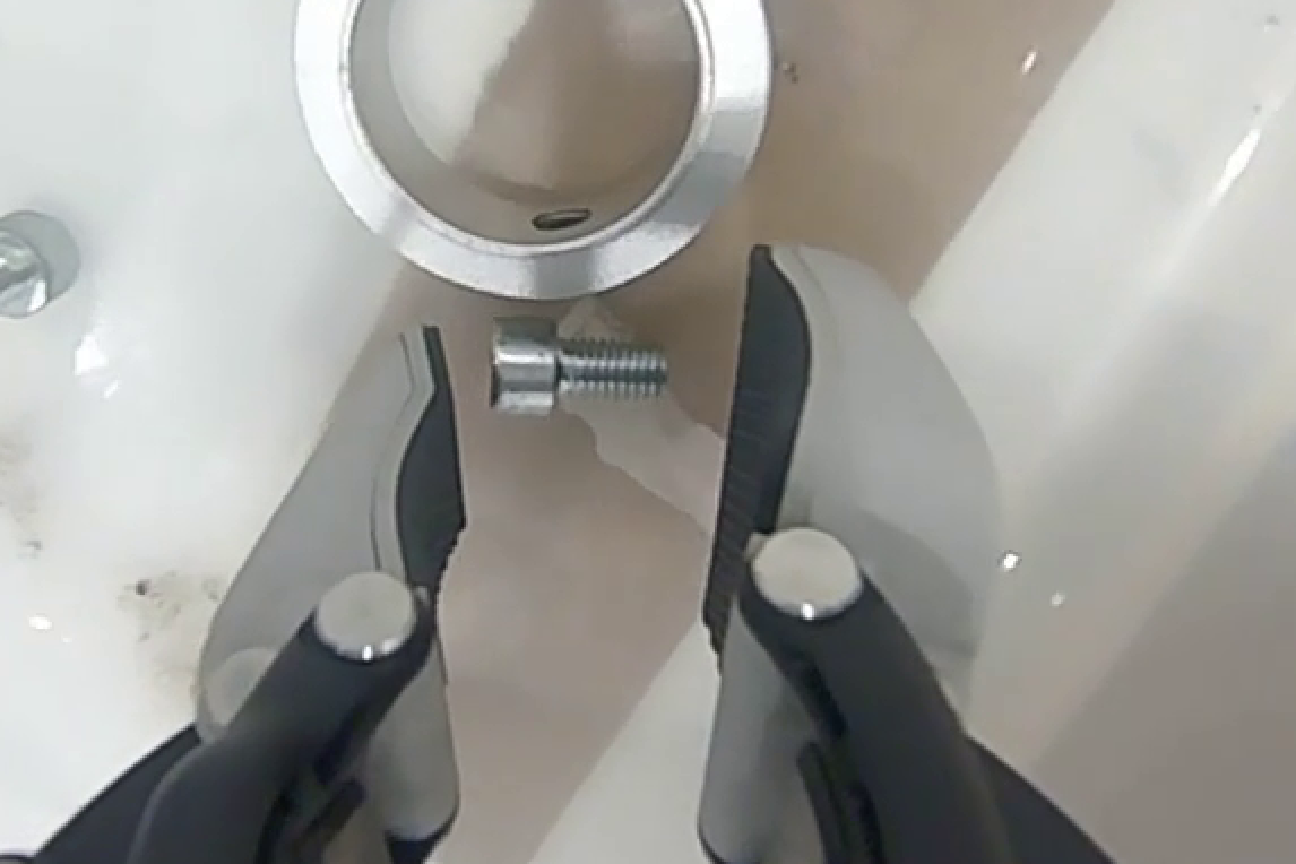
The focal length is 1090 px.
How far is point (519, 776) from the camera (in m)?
0.180
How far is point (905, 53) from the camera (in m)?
0.123
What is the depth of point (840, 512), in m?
0.097
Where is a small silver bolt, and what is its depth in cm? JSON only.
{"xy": [573, 374], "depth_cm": 13.4}
